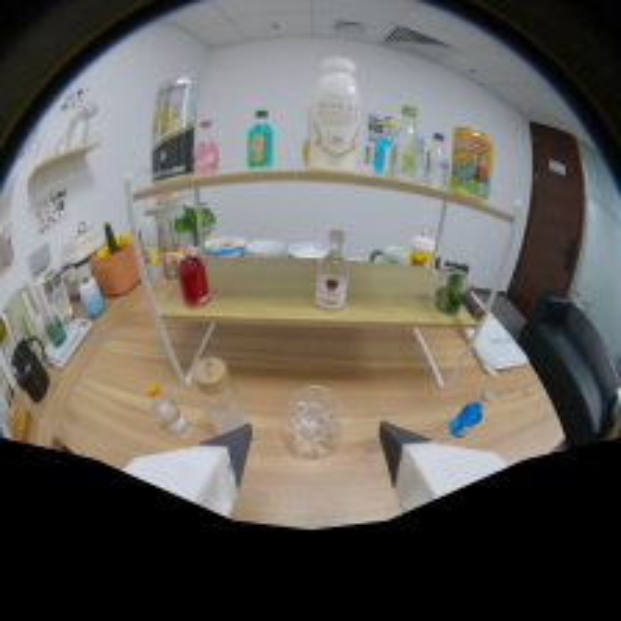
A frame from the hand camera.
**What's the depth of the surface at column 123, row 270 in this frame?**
58.8 cm

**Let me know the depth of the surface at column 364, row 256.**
217.6 cm

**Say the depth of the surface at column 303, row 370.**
43.6 cm

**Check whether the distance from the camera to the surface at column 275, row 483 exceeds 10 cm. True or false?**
true

